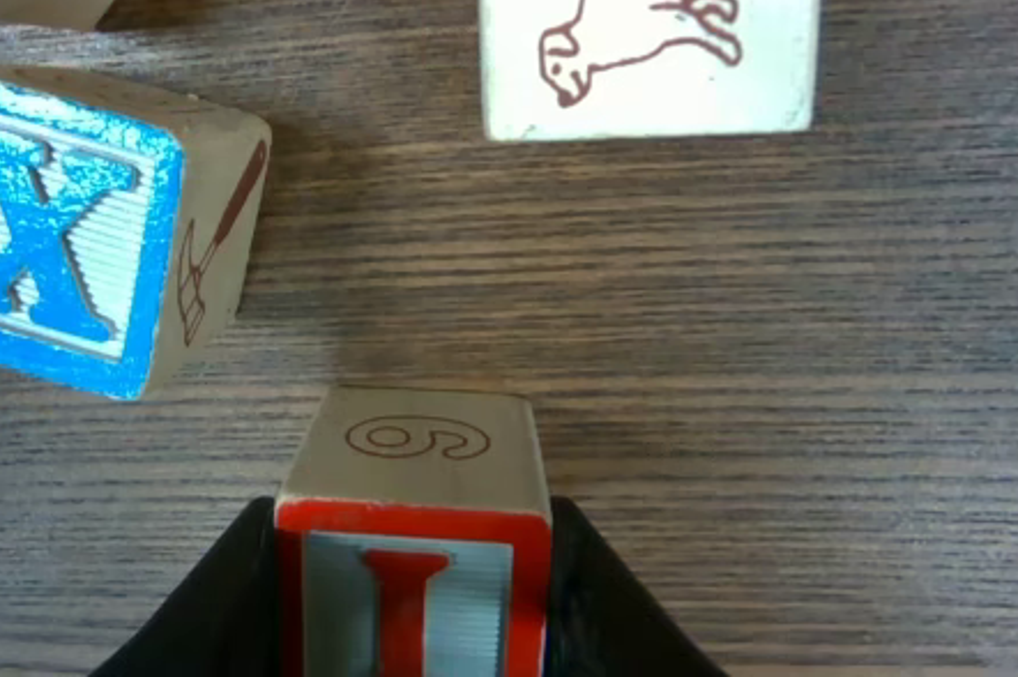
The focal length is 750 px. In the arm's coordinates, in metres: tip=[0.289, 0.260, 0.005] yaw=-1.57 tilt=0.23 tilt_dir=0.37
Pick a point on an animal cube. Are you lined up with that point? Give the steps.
Animal cube: at (413, 500)
Where the gripper would land: (412, 534)
Error right in the picture ~ 0.001 m
Error up in the picture ~ 0.013 m
Picture right, in the arm's axes = (cos(yaw), sin(yaw)) = (cos(-1.57), sin(-1.57)) = (0.001, -1.000)
Picture up, in the arm's axes = (-sin(yaw), cos(yaw)) = (1.000, 0.001)
Move = error right * picture right + error up * picture up = 0.001 * (0.001, -1.000) + 0.013 * (1.000, 0.001) = (0.013, -0.001) m
New position = tip + move = (0.289, 0.260) + (0.013, -0.001) = (0.302, 0.259) m
Length of the move = sqrt(0.013**2 + (-0.001)**2) = 0.013 m
Lined up (within 0.02 m)? 0.013 < 0.02, so yes
